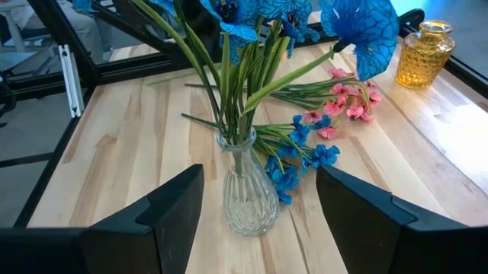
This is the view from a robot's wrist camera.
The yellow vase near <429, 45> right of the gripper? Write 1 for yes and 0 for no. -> 1
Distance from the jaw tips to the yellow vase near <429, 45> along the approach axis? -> 32.6 cm.
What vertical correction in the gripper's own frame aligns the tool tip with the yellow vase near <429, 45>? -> 5.3 cm up.
